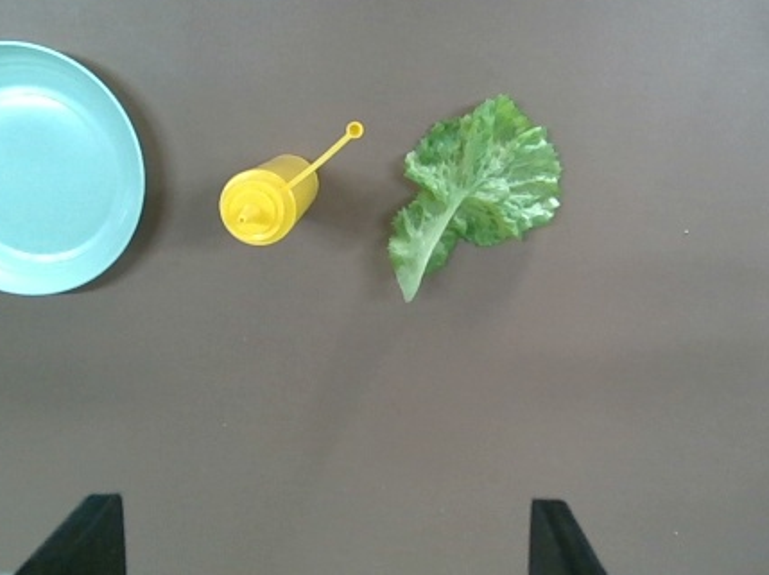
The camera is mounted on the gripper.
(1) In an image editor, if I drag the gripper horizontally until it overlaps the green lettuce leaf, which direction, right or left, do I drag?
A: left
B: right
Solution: B
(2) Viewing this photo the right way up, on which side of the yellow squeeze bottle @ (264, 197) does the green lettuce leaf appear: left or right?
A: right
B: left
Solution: A
